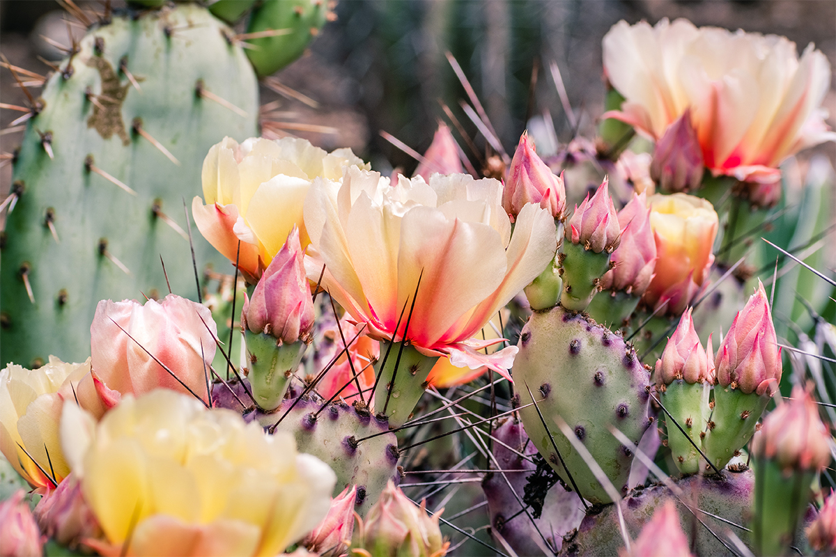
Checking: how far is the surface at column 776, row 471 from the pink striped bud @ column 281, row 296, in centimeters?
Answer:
Around 16.6 centimeters, point to point.
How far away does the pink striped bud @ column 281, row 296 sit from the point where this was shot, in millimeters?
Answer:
Its depth is about 390 millimeters.
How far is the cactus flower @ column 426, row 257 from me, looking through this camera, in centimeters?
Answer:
It's about 38.9 centimeters away.
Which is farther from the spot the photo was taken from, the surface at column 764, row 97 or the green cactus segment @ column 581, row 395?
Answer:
the surface at column 764, row 97
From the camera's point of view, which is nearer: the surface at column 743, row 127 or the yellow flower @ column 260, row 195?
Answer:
The closer one is the yellow flower @ column 260, row 195.
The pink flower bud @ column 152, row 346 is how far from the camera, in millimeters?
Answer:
It's about 408 millimeters away.
